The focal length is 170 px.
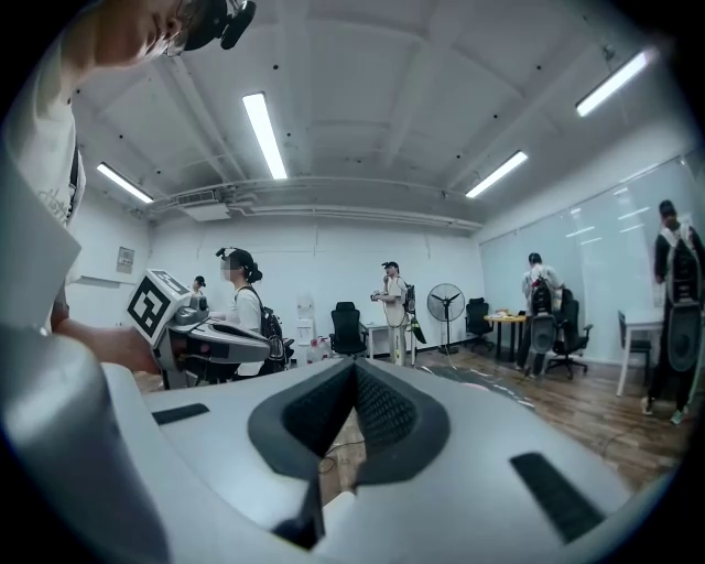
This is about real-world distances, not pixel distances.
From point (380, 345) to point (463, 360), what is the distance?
5.060 ft

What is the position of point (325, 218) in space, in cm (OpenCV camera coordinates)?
(-58.9, -126.7, 332.4)

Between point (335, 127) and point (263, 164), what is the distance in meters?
1.40

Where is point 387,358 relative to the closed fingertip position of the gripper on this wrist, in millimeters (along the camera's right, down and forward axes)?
(627, 1419, 2822)

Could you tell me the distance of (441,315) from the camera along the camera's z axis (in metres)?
3.25

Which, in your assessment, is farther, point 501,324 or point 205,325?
point 501,324

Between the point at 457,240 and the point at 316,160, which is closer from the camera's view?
the point at 316,160

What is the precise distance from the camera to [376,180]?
7.701 feet

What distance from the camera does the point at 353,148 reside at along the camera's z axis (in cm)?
250.0

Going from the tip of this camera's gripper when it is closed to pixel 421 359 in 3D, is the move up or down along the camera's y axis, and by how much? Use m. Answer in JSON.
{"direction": "down", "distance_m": 1.457}

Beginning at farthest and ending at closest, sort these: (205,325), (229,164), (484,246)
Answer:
(484,246) → (229,164) → (205,325)

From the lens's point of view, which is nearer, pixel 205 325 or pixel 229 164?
pixel 205 325

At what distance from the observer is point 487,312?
315.0cm

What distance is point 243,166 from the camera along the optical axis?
2355mm

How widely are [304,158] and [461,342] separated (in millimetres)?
5020

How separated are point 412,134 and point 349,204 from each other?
172.2 cm

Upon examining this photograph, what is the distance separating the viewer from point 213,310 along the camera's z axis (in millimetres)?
2705

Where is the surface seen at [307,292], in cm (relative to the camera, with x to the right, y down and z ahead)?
(-85.7, 23.5, 304.3)

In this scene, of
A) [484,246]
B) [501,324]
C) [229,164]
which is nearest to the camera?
[229,164]

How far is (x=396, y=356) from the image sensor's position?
7.156ft

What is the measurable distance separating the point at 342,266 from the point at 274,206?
1661mm

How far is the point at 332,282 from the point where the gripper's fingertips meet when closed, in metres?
3.06

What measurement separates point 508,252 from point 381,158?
3.16 m

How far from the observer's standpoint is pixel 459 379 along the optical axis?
754 mm

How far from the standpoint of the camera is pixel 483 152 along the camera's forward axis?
201.9 cm

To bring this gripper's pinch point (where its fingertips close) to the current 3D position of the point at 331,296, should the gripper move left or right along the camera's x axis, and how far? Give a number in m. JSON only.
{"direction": "left", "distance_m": 0.422}

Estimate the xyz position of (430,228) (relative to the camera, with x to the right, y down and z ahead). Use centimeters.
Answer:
(178.1, -120.1, 363.4)
